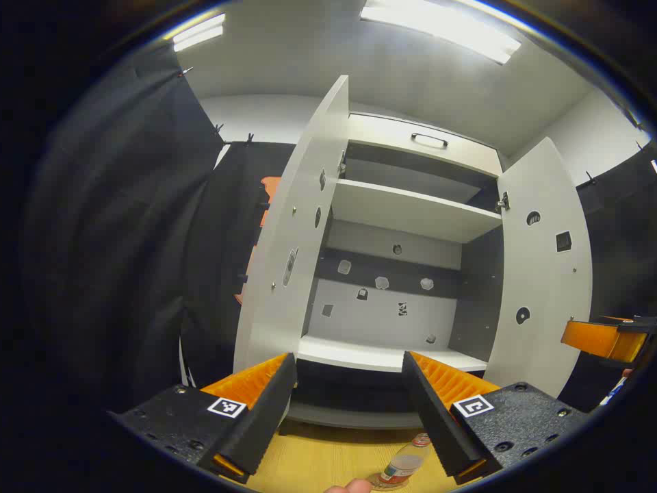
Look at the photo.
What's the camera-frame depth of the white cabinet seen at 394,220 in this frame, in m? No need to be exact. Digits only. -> 0.66
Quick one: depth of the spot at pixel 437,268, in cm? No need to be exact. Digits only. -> 70
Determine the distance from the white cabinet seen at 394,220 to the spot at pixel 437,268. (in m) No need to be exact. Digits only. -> 0.26
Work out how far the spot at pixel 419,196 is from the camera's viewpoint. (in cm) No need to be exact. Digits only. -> 50
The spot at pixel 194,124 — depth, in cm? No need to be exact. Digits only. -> 71
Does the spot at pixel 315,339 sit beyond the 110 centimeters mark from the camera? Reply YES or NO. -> NO
